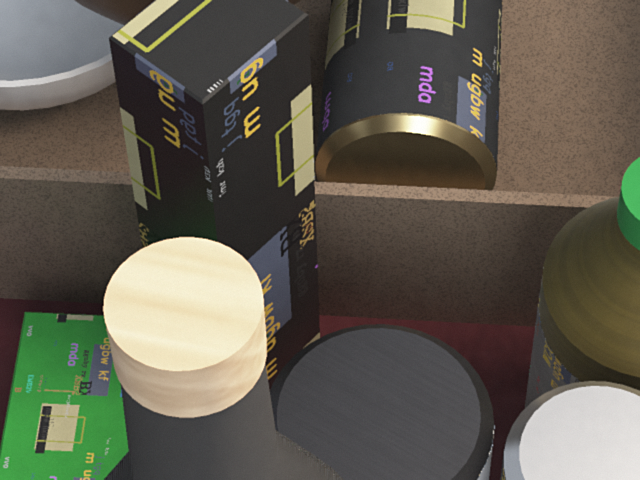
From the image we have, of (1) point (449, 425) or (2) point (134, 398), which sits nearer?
(2) point (134, 398)

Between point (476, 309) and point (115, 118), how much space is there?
167 mm

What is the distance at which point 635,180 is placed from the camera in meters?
0.567

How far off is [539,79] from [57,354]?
0.233 meters

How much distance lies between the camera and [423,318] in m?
0.725

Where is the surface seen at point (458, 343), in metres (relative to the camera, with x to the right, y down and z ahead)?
(0.050, 0.038, 0.721)

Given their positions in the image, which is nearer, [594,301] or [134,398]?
[134,398]

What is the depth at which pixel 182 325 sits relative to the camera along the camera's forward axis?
0.369 metres

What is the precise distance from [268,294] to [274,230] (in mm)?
31

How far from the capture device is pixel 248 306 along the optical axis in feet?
1.219

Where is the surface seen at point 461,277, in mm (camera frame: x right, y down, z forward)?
(50, 13, 702)

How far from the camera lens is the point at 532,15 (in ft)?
2.647

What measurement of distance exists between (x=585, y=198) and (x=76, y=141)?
8.48 inches

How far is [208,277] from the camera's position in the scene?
375 mm

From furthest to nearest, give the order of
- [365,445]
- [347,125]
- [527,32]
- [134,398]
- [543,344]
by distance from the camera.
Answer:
[527,32]
[347,125]
[543,344]
[365,445]
[134,398]

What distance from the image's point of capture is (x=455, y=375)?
1.872 ft

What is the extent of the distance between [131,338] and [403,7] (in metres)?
0.375

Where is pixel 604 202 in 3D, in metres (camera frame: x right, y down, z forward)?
(0.088, -0.012, 0.612)

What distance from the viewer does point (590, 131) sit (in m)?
0.772

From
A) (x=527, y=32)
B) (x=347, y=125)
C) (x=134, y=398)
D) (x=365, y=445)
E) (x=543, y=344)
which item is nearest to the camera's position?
(x=134, y=398)

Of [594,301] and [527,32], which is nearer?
[594,301]

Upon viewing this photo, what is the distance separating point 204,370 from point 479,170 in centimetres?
35.7

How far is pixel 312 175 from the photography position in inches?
24.30
